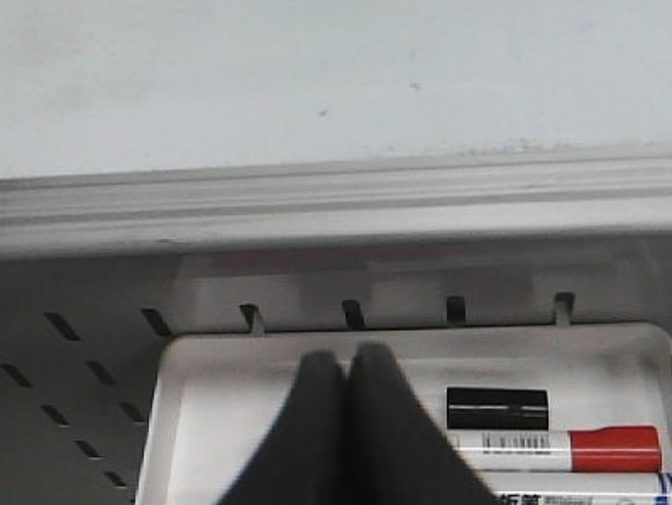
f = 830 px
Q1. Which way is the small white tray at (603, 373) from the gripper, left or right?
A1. Right.

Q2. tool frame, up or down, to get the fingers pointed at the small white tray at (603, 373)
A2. Down.

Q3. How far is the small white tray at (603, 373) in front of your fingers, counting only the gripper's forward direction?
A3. Approximately 7.0 inches.

